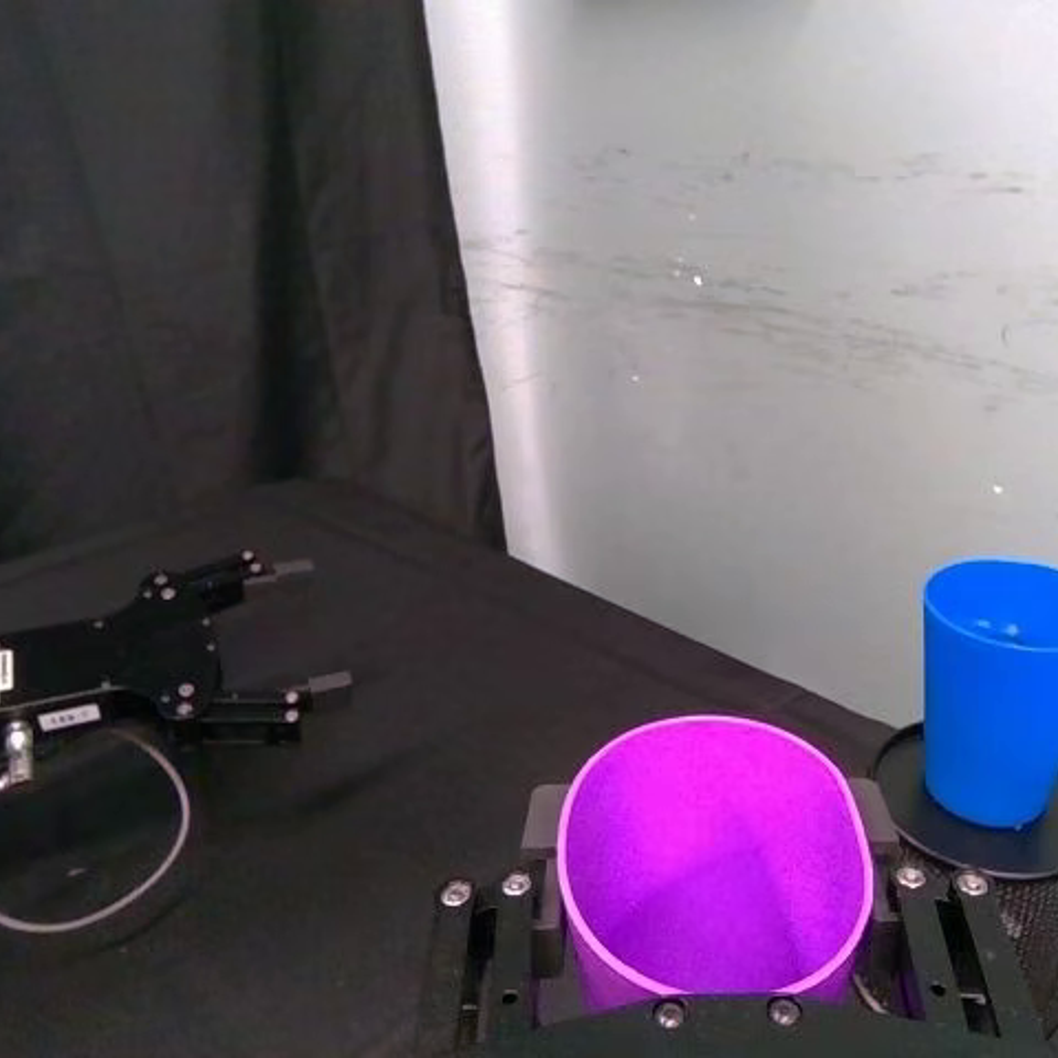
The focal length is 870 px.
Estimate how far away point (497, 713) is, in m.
0.532
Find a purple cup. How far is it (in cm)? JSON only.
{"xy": [715, 847], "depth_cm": 16.8}
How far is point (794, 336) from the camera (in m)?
0.806
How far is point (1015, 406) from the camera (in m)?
0.693
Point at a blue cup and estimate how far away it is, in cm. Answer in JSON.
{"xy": [1008, 666], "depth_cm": 27.3}
